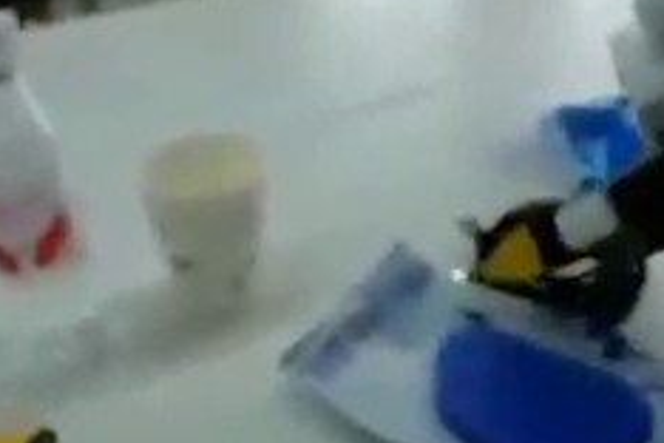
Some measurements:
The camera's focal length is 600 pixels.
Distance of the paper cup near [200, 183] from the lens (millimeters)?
301 millimeters

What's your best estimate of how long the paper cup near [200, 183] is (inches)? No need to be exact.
4 inches

